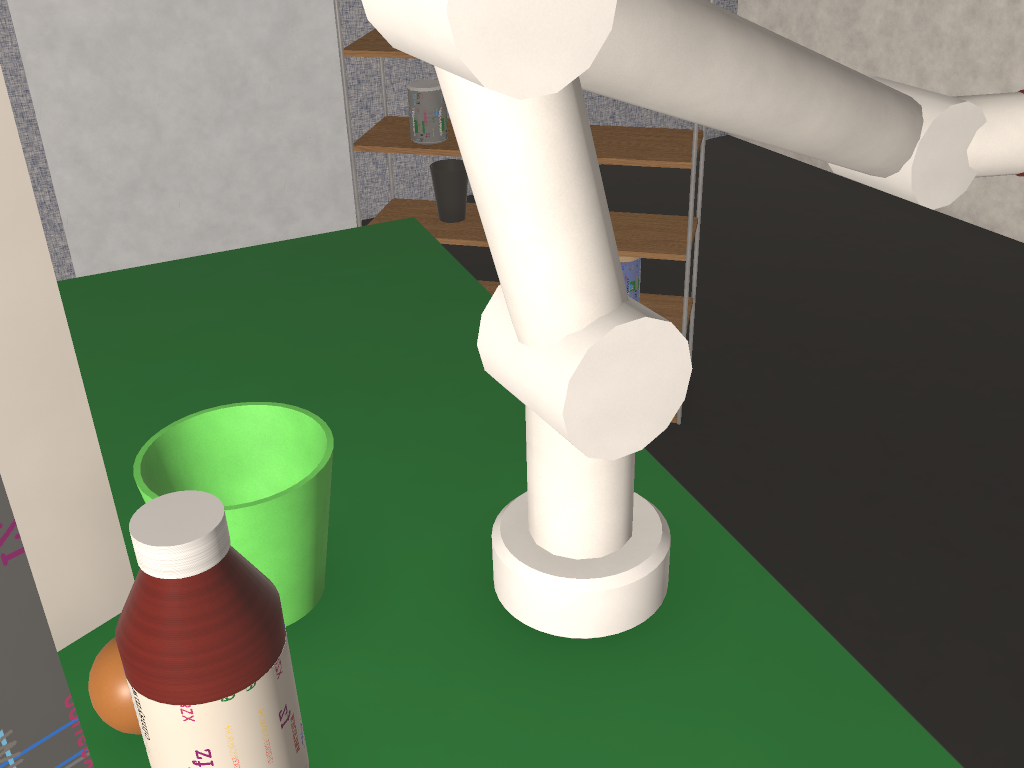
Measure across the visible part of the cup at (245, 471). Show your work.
Actual size ≈ 9.2 cm
Edges: (184, 417), (326, 543)
Size in pixels = √((326 − 184)² + (543 − 417)²) = 190 px
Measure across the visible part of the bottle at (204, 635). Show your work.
Actual size ≈ 5.3 cm
Edges: (119, 651), (283, 622)
Size in pixels = √((283 − 119)² + (651 − 622)²) = 167 px
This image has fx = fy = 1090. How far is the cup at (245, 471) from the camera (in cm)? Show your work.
Distance from the camera = focal length × actual size ÷ size in pixels = 1090 × 9.2 ÷ 190 = 52.8 cm
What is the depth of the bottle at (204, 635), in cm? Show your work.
Distance from the camera = focal length × actual size ÷ size in pixels = 1090 × 5.3 ÷ 167 = 34.6 cm
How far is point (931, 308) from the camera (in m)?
2.698
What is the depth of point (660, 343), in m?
0.435
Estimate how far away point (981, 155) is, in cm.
64.1
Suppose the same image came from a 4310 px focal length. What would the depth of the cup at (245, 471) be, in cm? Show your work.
Distance from the camera = focal length × actual size ÷ size in pixels = 4310 × 9.2 ÷ 190 = 208.7 cm
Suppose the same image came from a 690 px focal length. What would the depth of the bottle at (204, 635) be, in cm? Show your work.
Distance from the camera = focal length × actual size ÷ size in pixels = 690 × 5.3 ÷ 167 = 21.9 cm
